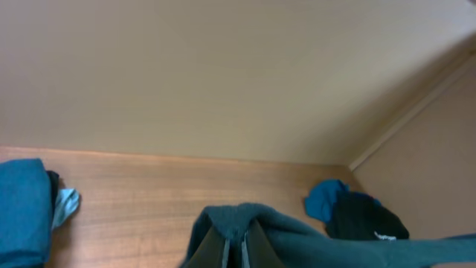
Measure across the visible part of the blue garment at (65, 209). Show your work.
Actual span ≈ 7.9 cm
Edges: (64, 221), (69, 188)
Span in the image = sqrt((69 - 64)^2 + (221 - 188)^2) = 33 px
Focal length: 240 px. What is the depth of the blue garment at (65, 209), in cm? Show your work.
Depth = focal length * actual span / span in the image = 240 * 7.9 / 33 = 57.5 cm
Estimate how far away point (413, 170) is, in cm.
93.2
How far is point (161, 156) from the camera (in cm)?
82.3
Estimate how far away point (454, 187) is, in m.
0.82
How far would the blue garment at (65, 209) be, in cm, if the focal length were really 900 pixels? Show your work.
Depth = focal length * actual span / span in the image = 900 * 7.9 / 33 = 215.5 cm
